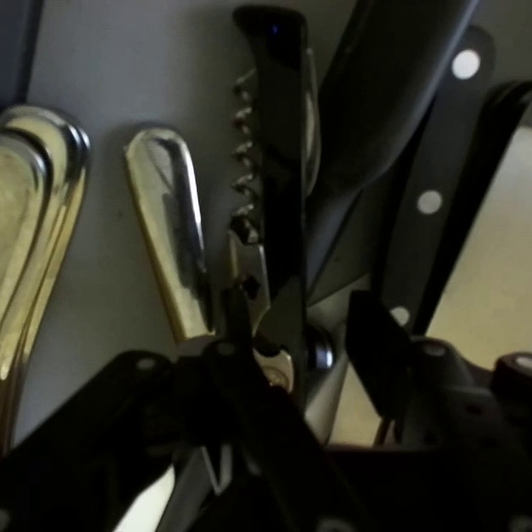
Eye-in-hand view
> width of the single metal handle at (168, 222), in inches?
About 0.7 in
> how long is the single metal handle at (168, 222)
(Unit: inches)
About 2.8 in
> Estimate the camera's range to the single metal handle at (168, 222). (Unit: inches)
About 6.7 in
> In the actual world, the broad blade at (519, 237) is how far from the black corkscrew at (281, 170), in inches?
About 3.0 in
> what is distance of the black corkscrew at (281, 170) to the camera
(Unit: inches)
About 6.0 in
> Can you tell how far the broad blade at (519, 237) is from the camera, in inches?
About 6.4 in
